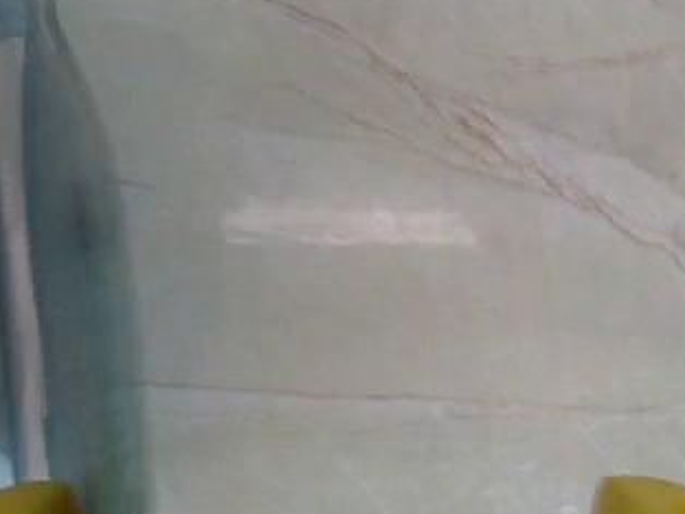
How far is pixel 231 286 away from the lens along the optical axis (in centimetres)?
14.2

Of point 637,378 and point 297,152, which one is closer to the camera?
point 297,152

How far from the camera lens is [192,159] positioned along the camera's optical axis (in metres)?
0.131

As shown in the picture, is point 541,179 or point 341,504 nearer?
point 541,179

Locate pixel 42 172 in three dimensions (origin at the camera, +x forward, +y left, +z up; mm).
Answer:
(128, 45, 13)

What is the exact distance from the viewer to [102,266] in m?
0.137

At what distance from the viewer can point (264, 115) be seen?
5.07 inches

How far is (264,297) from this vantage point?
0.143m

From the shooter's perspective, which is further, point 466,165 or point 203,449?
point 203,449

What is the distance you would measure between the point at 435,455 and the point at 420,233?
0.151 feet

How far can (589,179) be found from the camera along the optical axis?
0.138 meters

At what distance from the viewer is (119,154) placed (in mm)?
130

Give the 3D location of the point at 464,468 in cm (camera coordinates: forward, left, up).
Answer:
(16.4, -2.3, -3.9)

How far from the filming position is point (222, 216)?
0.446 ft

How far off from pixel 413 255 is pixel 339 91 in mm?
31

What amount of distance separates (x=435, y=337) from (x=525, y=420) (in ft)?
0.084

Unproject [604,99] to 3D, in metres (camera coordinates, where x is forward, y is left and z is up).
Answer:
(0.132, -0.040, 0.024)

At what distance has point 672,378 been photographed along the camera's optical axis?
0.158m

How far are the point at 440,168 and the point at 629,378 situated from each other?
0.182ft

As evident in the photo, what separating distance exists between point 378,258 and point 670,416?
0.065 m

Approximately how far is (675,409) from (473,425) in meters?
0.038
